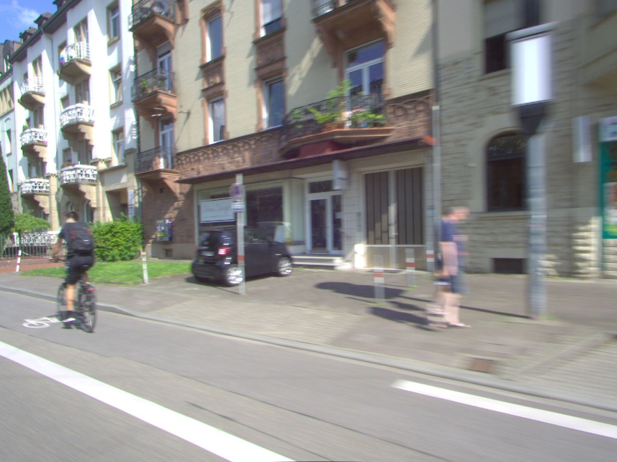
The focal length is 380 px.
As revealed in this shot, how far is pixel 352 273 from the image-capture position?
11164mm

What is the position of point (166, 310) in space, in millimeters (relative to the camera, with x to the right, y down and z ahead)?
(-2910, 1574, 7799)

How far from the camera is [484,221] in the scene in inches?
391

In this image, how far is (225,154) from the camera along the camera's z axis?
16564mm

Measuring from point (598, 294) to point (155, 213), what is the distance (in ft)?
62.1

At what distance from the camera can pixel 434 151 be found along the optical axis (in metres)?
10.8

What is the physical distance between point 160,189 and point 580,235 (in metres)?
18.0

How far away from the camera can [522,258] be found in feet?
30.9

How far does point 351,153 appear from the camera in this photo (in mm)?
11692

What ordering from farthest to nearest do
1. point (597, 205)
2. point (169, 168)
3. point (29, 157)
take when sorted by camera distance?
1. point (29, 157)
2. point (169, 168)
3. point (597, 205)

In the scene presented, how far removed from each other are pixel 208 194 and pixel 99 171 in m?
9.52

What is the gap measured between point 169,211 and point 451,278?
16739mm

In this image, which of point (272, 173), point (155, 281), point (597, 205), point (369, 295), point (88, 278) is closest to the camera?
point (88, 278)

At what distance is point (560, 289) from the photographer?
24.7ft

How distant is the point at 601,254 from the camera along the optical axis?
27.5 ft

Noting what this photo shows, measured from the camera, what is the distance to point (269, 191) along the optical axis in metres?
18.3

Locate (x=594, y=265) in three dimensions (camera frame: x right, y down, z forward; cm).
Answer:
(650, 77, 845)

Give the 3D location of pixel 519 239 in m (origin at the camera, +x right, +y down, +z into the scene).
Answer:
(5.34, 0.20, 9.44)

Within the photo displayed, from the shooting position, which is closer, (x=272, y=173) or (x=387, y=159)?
(x=387, y=159)

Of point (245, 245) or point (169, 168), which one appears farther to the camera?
point (169, 168)

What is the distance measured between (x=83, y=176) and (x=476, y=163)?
2220 centimetres

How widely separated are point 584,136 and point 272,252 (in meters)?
8.05
